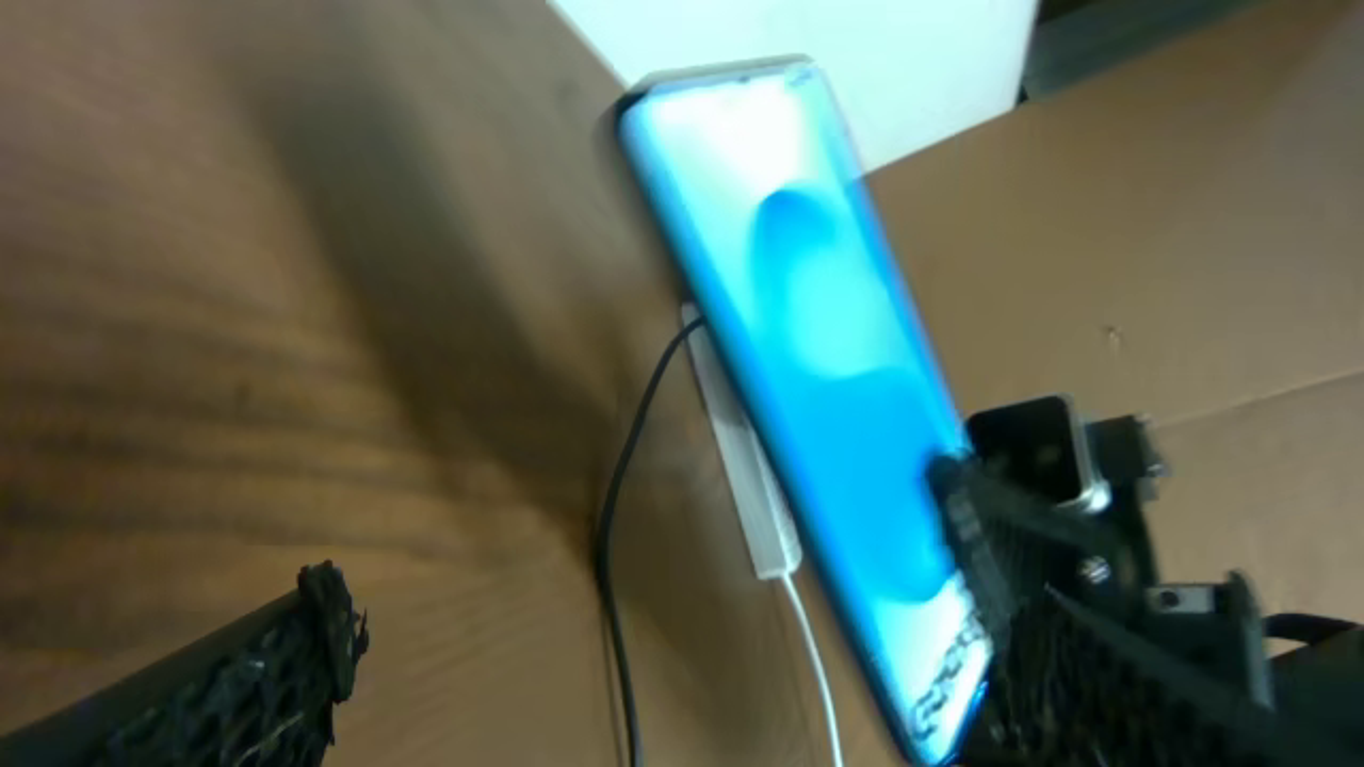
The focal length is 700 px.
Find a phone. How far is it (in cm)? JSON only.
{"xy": [736, 148], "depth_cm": 14.3}
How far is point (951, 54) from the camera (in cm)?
67.4
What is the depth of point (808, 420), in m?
0.143
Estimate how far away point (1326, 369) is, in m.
0.692
